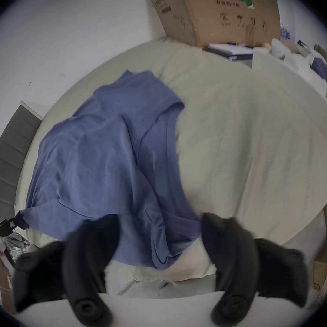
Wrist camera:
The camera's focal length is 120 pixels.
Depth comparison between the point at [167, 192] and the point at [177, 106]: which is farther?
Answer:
the point at [177, 106]
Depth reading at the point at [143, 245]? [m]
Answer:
0.136 meters
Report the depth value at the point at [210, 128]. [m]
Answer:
0.172 meters
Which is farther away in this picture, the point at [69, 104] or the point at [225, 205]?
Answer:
the point at [69, 104]
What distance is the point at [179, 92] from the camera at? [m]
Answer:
0.222 meters
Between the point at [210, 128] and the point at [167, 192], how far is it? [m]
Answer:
0.113 meters
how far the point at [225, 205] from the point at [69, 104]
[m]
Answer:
0.761 meters
